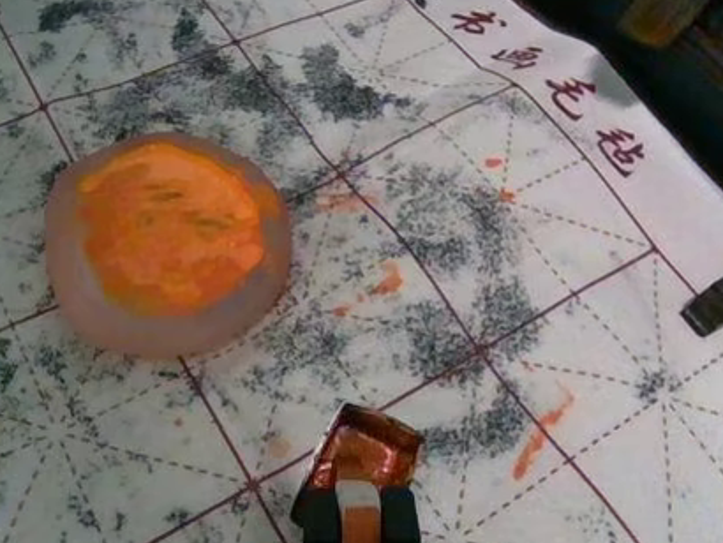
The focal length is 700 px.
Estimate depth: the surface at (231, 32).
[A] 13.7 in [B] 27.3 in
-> [A] 13.7 in
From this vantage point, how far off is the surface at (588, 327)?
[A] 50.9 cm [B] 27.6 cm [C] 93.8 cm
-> [B] 27.6 cm
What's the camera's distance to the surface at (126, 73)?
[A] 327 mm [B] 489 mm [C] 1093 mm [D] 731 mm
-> [A] 327 mm
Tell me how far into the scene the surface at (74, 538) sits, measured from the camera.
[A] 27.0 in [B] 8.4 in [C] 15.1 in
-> [B] 8.4 in
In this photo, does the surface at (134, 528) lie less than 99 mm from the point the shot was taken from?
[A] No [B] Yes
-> [A] No
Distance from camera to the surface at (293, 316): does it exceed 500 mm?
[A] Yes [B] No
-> [B] No
